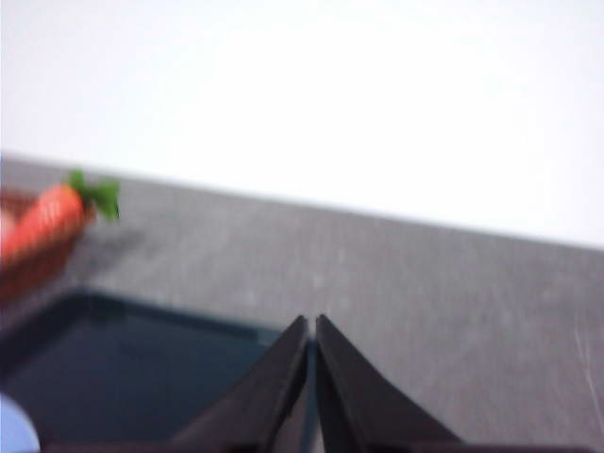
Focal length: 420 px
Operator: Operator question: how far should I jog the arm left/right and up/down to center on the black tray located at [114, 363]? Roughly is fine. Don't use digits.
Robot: Sixteen centimetres to the left, sixteen centimetres down
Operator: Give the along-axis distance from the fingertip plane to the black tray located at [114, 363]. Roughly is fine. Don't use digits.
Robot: Seventeen centimetres
